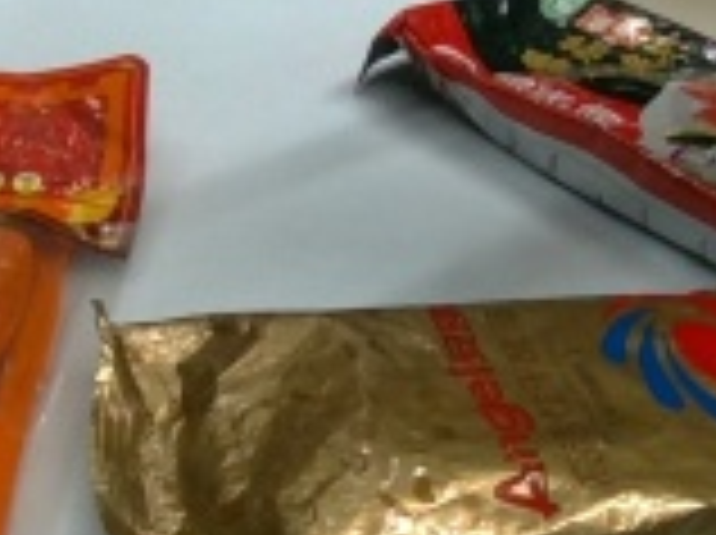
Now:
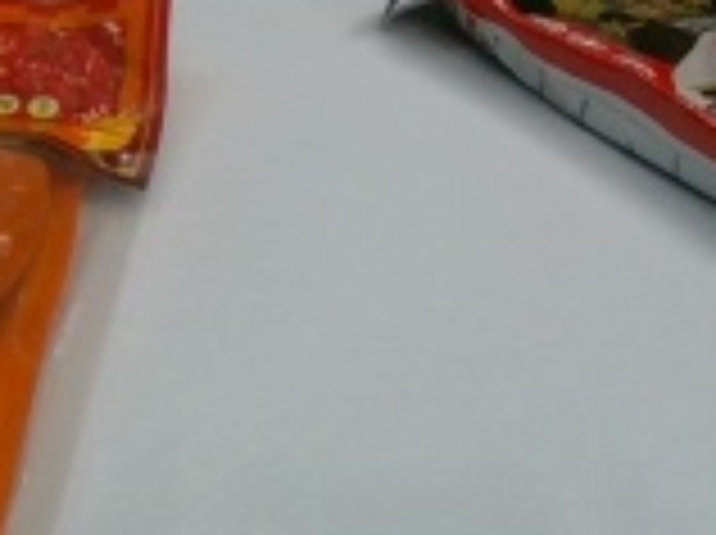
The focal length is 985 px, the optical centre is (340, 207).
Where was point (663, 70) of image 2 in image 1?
[629, 119]
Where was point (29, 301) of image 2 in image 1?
[14, 373]
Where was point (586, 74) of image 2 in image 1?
[552, 130]
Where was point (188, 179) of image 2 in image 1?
[168, 249]
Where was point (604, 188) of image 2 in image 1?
[575, 240]
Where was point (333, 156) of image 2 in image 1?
[309, 219]
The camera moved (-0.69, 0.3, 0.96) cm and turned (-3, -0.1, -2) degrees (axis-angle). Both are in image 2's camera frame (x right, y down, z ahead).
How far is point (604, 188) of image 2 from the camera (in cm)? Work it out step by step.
Same point in image 1: (575, 240)
Lens distortion: small
Corrected for the turn = (575, 240) rotated by (3, 0.1, 2) degrees = (576, 197)
Shift in x = 576 - 604 = -28 px
Pixels from centre = 576 - 340 = 236 px
Depth = (focal length * move right - pixels from centre * move ahead) / shift = (985 * (-0.69) - 236 * 0.96) / (-28) = (-679.65 - 226.56) / (-28) = -906.21 / (-28) = 32.4 cm
